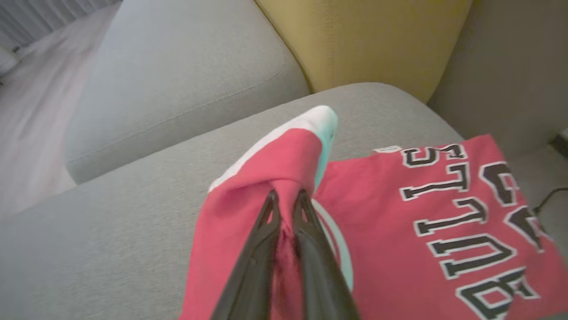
Given pixel (174,199) and pixel (169,75), the farther one from the lens is pixel (169,75).
From where the picture was taken, pixel (414,222) is about 17cm away.
From the viewpoint of this photo, pixel (490,182) is 19cm away.
